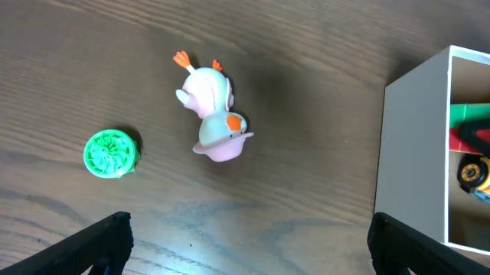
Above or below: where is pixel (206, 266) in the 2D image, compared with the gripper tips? below
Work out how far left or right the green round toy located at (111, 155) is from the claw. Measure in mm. 140 millimeters left
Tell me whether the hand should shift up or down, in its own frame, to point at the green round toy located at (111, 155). down
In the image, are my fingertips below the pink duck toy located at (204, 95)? yes
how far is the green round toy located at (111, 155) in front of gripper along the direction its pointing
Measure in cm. about 15.1 centimeters
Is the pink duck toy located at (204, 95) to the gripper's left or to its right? left
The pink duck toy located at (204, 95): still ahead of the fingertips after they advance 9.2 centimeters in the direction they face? yes
